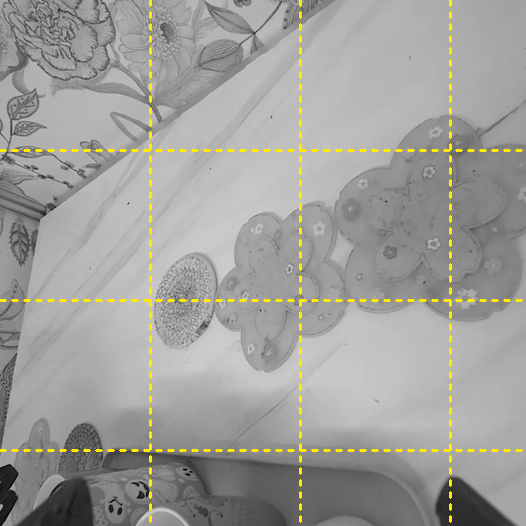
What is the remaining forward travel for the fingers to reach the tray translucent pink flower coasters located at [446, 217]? 19.6cm.
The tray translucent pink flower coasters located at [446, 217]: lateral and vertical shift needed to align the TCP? Right 14.2cm, up 1.9cm.
